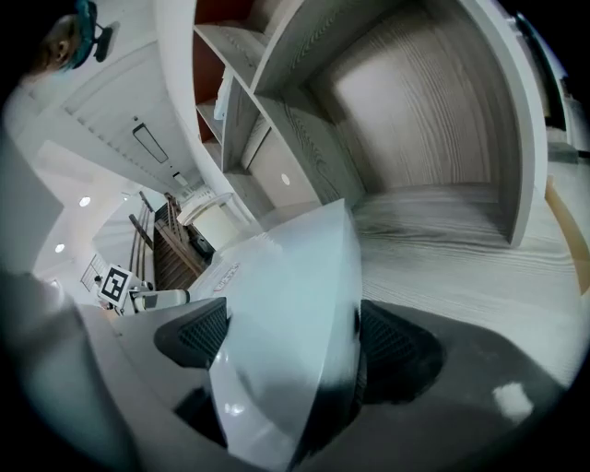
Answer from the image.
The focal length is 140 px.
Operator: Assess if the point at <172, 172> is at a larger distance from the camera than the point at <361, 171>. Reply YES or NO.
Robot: YES.
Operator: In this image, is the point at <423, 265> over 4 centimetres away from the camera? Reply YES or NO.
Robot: YES.
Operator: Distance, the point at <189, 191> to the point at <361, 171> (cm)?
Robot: 563.6 centimetres.
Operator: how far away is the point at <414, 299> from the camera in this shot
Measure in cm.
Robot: 8.7 centimetres.
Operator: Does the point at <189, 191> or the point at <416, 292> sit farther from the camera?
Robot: The point at <189, 191>.
